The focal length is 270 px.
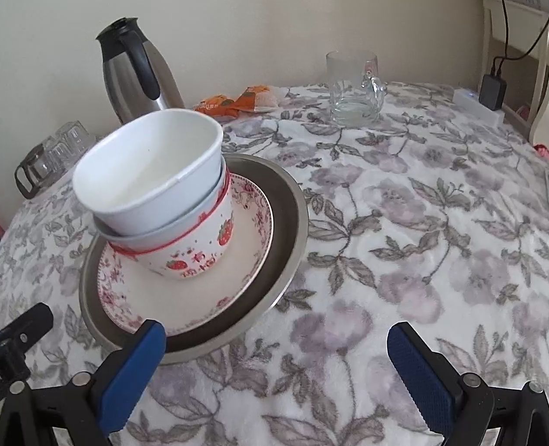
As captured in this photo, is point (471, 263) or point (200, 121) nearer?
point (200, 121)

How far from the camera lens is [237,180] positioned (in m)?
0.263

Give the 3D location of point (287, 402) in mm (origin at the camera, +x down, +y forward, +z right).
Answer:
(134, 169, 10)

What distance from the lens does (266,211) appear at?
0.225m

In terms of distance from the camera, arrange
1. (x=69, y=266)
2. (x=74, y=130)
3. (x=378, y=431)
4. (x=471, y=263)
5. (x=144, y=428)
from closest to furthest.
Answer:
1. (x=378, y=431)
2. (x=144, y=428)
3. (x=471, y=263)
4. (x=69, y=266)
5. (x=74, y=130)

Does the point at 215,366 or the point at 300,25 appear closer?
the point at 215,366

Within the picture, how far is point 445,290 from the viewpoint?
0.202 metres

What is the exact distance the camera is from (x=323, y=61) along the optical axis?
0.539m

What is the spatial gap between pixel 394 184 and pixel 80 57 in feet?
2.640

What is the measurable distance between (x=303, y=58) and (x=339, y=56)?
0.239 meters

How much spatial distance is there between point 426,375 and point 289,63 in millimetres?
643

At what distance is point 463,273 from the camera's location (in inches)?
8.15

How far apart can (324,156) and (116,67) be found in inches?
15.07

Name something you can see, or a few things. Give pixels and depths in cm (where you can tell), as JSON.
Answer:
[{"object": "white bowl", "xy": [148, 172], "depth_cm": 22.5}, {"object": "red-patterned plate", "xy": [243, 259], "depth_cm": 22.5}, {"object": "steel thermos jug", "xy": [135, 72], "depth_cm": 32.3}, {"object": "glass mug", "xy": [353, 87]}, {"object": "metal plate", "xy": [291, 215], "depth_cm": 21.7}, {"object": "strawberry bowl", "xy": [199, 250], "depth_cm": 18.9}]

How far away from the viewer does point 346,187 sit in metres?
0.307

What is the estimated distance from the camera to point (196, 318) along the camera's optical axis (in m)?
0.188

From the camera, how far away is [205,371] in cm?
19.5

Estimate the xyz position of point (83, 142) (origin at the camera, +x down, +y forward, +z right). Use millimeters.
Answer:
(-230, 571, -519)
